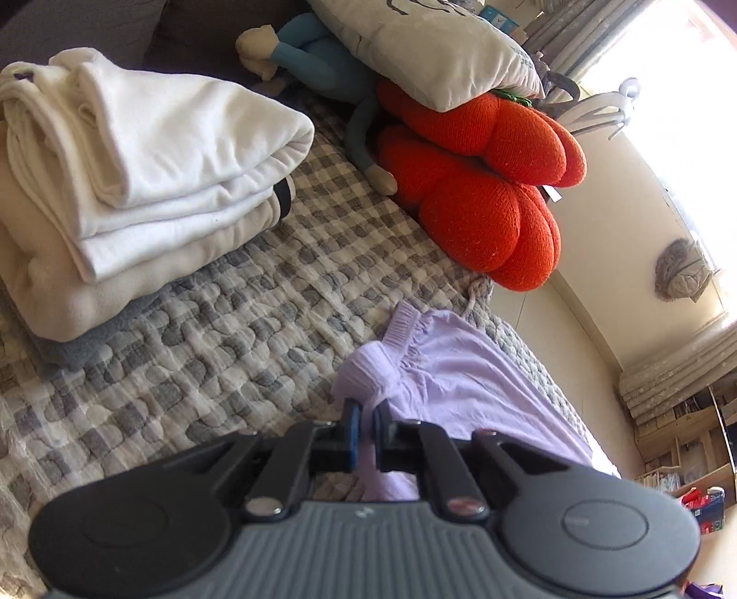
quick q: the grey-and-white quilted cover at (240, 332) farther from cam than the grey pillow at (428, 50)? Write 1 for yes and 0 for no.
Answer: 0
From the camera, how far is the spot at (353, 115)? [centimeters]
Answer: 47.5 cm
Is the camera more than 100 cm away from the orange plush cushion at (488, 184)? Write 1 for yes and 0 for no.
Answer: 0
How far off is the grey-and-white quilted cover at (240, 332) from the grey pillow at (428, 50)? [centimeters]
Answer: 37.4 cm
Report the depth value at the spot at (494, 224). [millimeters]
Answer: 403 mm
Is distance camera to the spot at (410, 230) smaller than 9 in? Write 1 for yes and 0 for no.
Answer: 0
